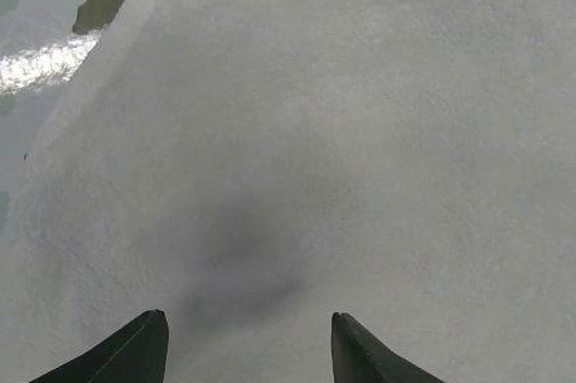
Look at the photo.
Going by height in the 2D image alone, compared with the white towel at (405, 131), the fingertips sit lower.
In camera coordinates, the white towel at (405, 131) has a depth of 0.166 m.
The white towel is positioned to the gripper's right.
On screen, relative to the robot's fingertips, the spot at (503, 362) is lower.
